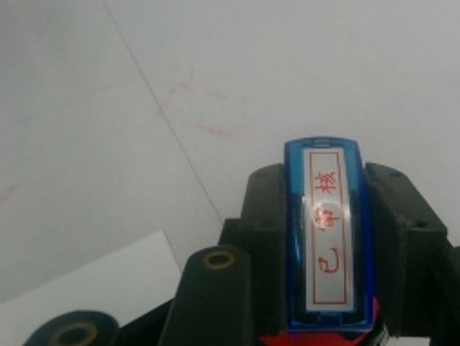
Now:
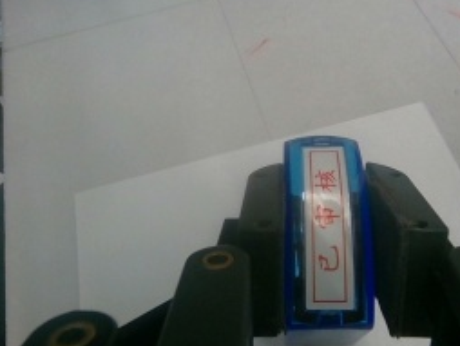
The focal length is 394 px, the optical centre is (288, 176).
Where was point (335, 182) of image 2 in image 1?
moved
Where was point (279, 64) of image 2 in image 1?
[26, 211]
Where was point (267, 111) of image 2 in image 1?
[7, 267]
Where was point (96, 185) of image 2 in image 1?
out of view
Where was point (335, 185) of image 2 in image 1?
moved
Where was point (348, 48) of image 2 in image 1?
[97, 181]
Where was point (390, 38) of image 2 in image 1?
[139, 165]
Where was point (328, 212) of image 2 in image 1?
moved
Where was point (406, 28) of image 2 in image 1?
[155, 150]
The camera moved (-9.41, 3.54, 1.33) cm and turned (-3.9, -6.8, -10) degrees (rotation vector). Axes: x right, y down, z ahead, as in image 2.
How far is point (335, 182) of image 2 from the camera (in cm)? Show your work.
Same point in image 1: it moved, so can't triangulate
Depth by eye ≈ 8.7 cm
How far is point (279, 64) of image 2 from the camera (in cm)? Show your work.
Same point in image 1: (26, 211)
Lens distortion: small
Corrected for the turn = (26, 211) rotated by (3.9, 6.8, 10) degrees = (89, 144)
Disparity in x = 89 − 279 = -190 px
Pixels from centre = 89 − 288 = -199 px
Depth = (focal length × move right − pixels from centre × move ahead) ÷ disparity = (394 × (-9.41) − (-199) × 1.33) ÷ (-190) = (-3707.54 − (-264.67)) ÷ (-190) = -3442.87 ÷ (-190) = 18.1 cm
